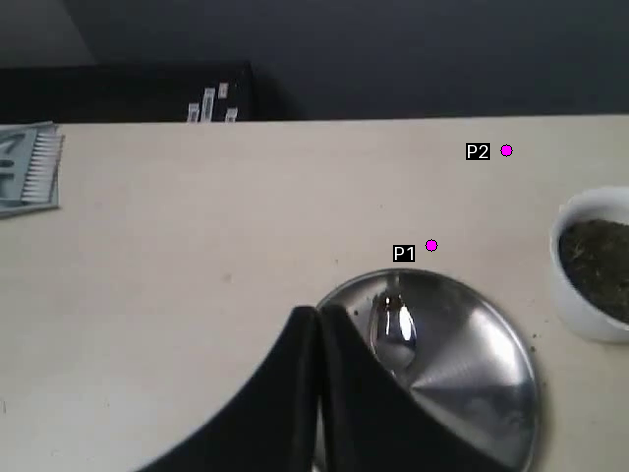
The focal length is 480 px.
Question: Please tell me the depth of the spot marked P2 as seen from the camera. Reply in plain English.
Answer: Looking through the camera, the spot marked P2 is about 53.0 cm away.

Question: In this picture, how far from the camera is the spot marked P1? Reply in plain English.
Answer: Seen from the camera, the spot marked P1 lies at a depth of 47.4 cm.

